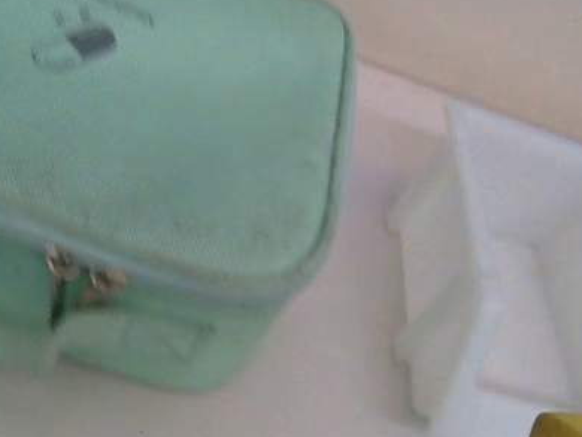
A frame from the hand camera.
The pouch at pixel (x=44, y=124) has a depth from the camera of 21 centimeters.
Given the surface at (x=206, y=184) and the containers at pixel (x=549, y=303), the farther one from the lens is the containers at pixel (x=549, y=303).
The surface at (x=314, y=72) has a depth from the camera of 29 centimeters.
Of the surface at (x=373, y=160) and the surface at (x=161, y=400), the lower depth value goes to the surface at (x=161, y=400).
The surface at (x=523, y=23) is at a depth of 47 centimeters.
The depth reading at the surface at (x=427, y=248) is 33 centimeters.
